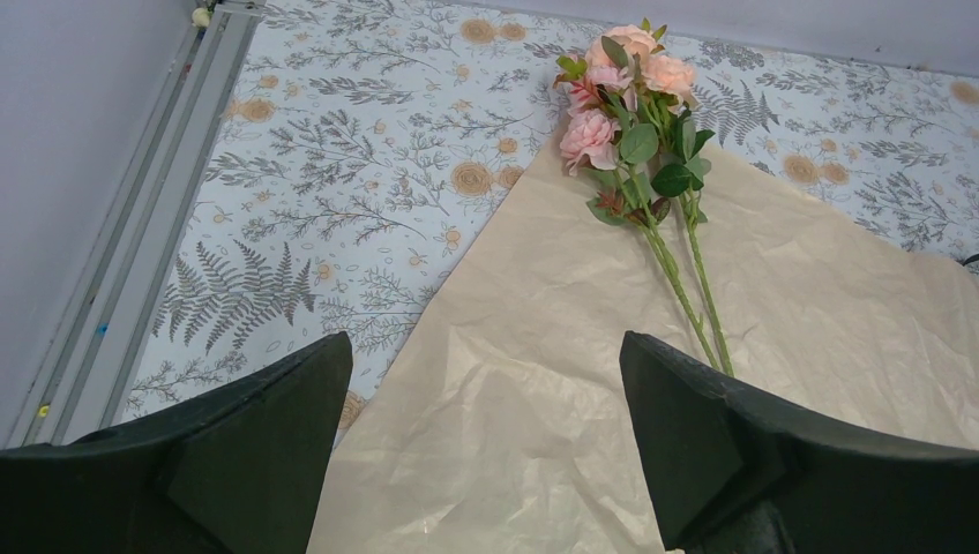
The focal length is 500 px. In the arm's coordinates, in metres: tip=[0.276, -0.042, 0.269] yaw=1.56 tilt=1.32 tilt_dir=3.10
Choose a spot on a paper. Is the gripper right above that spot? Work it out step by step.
Paper: at (484, 464)
Where the gripper would land: (449, 447)
Offset right in the picture ~ 0.025 m
Offset up in the picture ~ -0.012 m
Picture right, in the arm's axes = (cos(yaw), sin(yaw)) = (cos(1.56), sin(1.56)) = (0.011, 1.000)
Picture up, in the arm's axes = (-sin(yaw), cos(yaw)) = (-1.000, 0.011)
Move = offset right * picture right + offset up * picture up = 0.025 * (0.011, 1.000) + (-0.012) * (-1.000, 0.011) = (0.012, 0.025) m
Goal = tip + move = (0.276, -0.042) + (0.012, 0.025) = (0.288, -0.017) m
Distance to move = sqrt(0.012**2 + 0.025**2) = 0.028 m
Lined up (within 0.02 m)? 0.028 >= 0.02, so no
